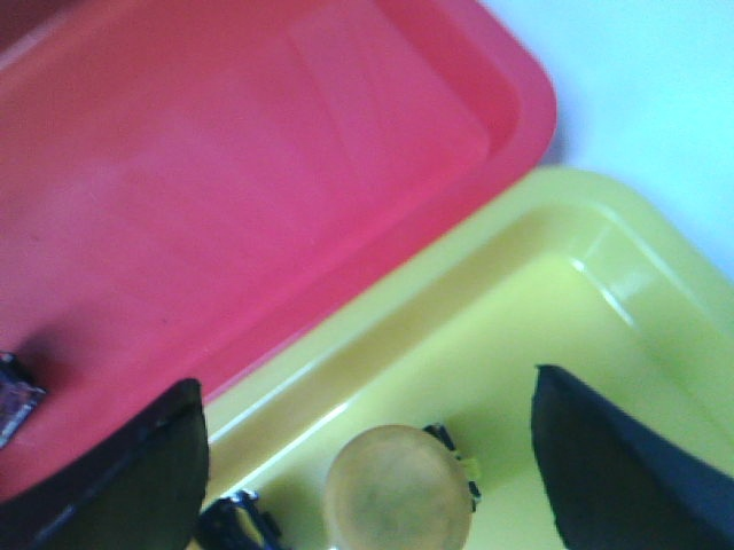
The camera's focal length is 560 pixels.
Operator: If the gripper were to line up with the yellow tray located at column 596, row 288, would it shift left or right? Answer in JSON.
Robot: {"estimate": "right"}
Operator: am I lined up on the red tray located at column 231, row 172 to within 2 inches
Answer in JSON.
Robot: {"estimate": false}
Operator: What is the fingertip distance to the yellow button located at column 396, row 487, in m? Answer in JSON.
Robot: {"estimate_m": 0.042}
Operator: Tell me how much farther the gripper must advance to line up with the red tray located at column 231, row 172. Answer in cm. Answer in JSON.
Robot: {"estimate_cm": 17.1}
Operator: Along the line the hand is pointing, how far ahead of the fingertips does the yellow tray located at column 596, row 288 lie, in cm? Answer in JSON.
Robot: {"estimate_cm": 10.6}
